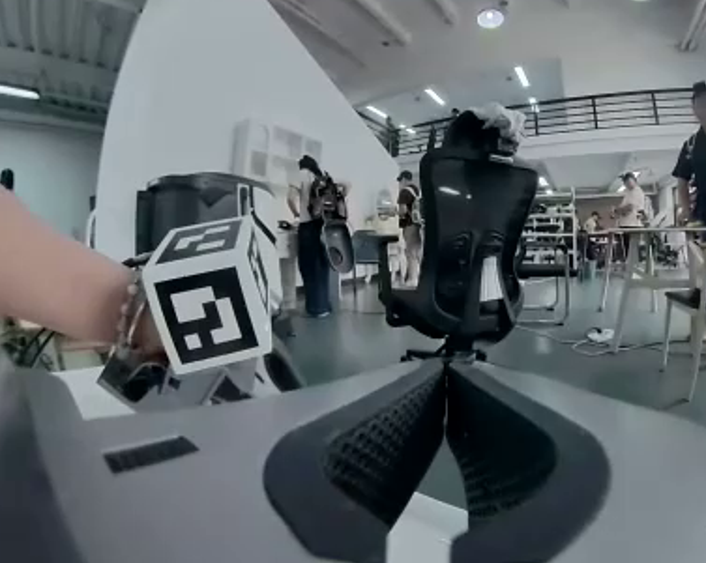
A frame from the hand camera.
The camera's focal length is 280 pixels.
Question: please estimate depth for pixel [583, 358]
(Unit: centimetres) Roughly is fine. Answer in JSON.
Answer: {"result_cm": 128}

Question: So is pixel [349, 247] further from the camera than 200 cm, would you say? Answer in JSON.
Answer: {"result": true}

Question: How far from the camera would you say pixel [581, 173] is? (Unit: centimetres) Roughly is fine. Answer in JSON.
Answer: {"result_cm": 465}

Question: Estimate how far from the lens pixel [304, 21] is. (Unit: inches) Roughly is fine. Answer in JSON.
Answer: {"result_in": 203}

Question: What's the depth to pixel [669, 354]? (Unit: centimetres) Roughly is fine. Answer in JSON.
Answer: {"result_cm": 99}

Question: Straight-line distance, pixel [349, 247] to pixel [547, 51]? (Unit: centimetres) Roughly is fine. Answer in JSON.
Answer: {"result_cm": 625}

